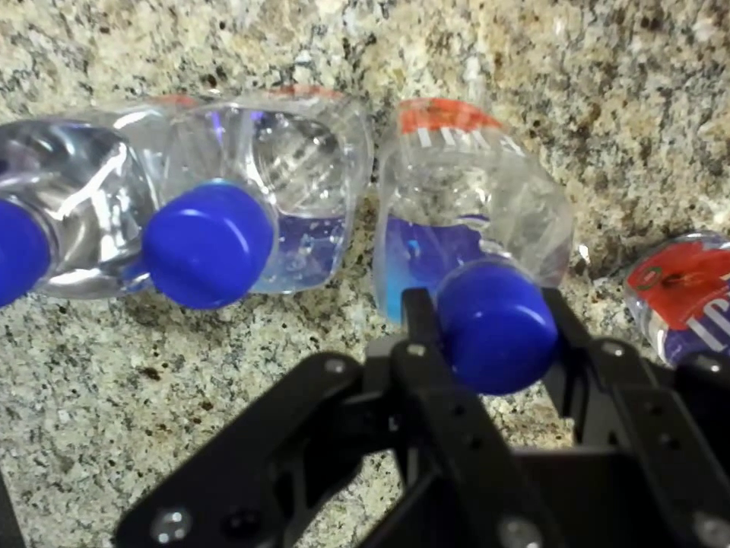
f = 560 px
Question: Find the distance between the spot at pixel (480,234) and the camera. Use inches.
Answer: 7.1 in

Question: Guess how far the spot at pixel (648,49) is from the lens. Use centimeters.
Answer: 27.5 cm

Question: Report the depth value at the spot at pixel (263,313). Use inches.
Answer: 13.7 in

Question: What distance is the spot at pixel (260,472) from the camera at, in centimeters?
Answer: 8.9 cm

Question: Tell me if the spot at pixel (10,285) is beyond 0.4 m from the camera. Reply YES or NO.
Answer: NO

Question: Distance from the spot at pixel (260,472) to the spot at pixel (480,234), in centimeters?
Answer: 11.5 cm

